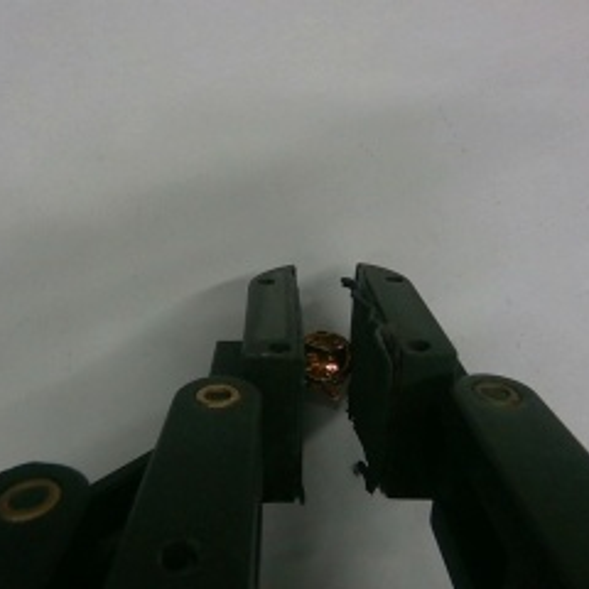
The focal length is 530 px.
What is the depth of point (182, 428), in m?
0.065
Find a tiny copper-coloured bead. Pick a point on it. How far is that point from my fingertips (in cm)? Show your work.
Where the fingertips would meet: pixel (320, 330), depth ≈ 11.4 cm
Tiny copper-coloured bead: pixel (327, 347), depth ≈ 9.5 cm
Ahead = object depth - fingertip depth = 9.5 - 11.4 = -1.9 cm
Right of the fingertips ≈ 0.0 cm
Down from the fingertips ≈ 0.2 cm
Total distance = sqrt(ahead^2 + right^2 + down^2) = sqrt((-1.9)^2 + 0.0^2 + 0.2^2) = 1.9 cm
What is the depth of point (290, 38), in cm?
14.0
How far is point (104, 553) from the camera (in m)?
0.060
